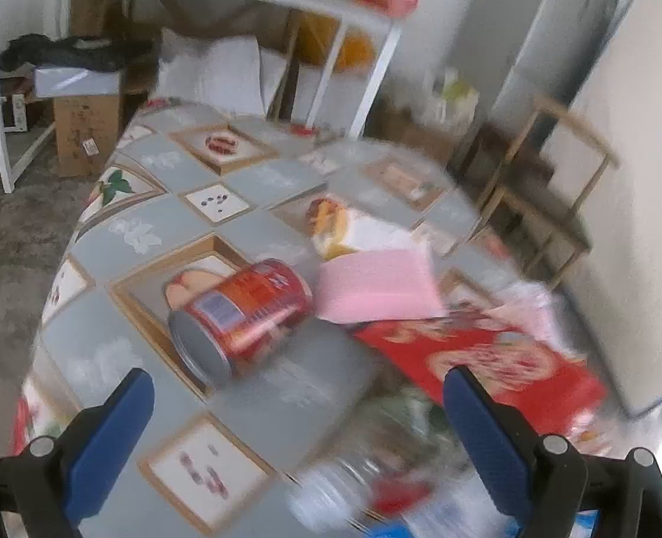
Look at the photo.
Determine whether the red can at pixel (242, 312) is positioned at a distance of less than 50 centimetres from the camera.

yes

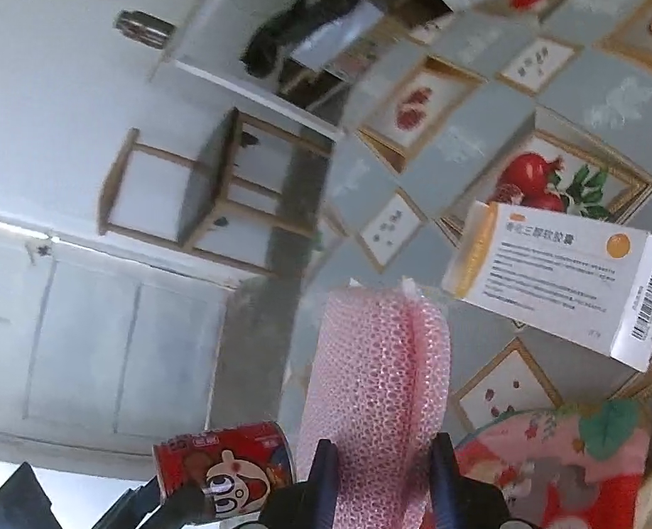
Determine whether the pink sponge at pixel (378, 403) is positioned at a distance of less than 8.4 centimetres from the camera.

no

